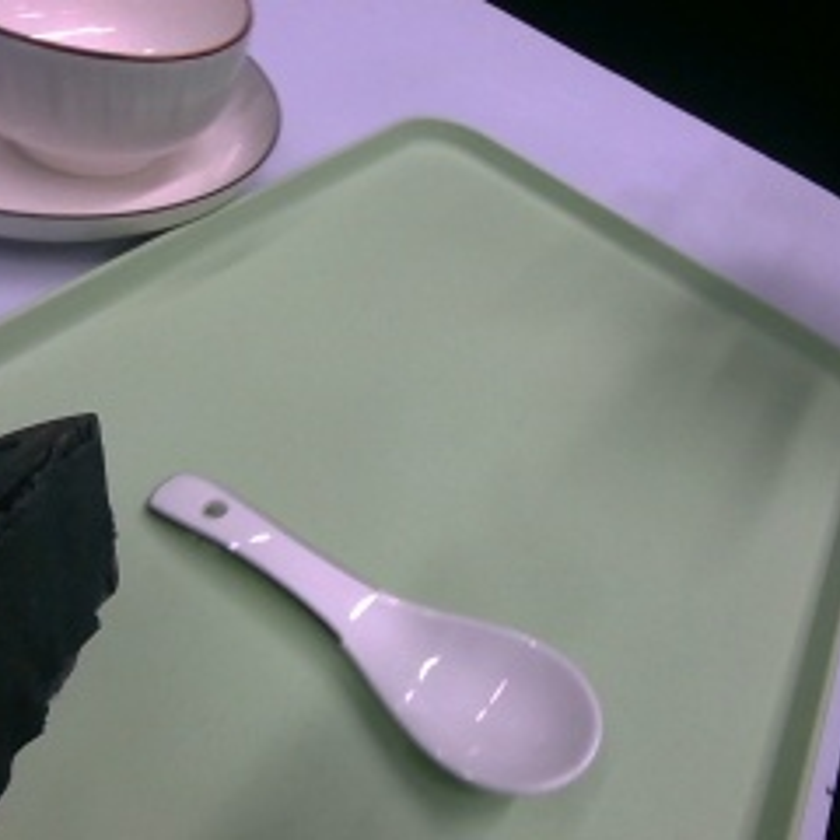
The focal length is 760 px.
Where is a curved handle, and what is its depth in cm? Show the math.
Pixel: (194, 502)
Edges: (164, 483), (355, 612)
Span in pixels = sqrt((355 - 164)^2 + (612 - 483)^2) = 230 px
Physical span: about 6.6 cm
Distance from the camera = focal length * physical span / span in pixels = 760 * 6.6 / 230 = 21.8 cm
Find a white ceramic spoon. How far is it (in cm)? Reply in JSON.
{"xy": [491, 701], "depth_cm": 18.9}
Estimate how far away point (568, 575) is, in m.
0.239
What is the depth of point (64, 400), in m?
0.229
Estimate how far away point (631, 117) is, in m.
0.492
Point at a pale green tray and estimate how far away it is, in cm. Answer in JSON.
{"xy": [512, 411], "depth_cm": 28.1}
